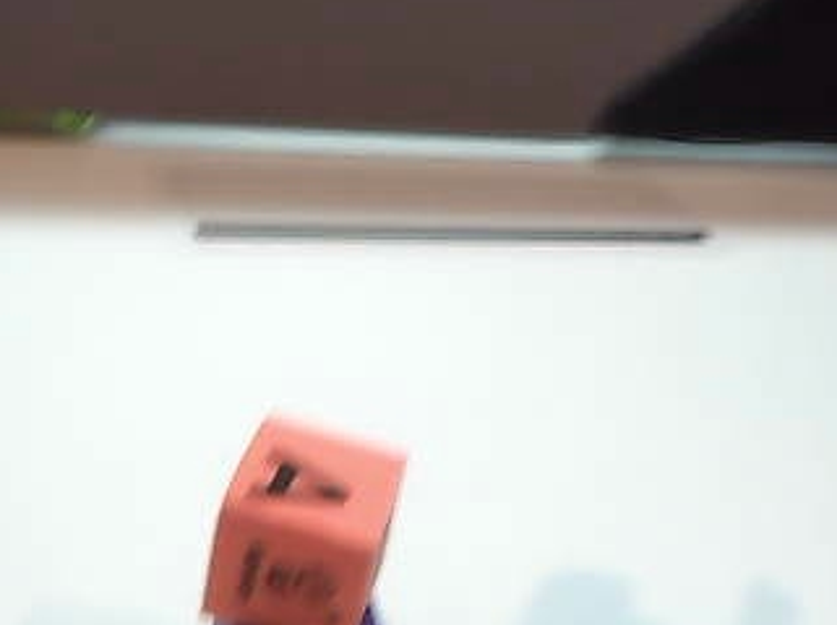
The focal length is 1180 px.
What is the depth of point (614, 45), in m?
0.871
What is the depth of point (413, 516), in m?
0.519
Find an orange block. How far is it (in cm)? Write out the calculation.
Position in the image: (314, 493)
Edge pixels: (220, 511), (379, 560)
Apparent span = sqrt((379 - 220)^2 + (560 - 511)^2) = 166 px
True span ≈ 5.0 cm
Distance from the camera = focal length * true span / apparent span = 1180 * 5.0 / 166 = 35.5 cm
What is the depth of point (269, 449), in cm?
38.4
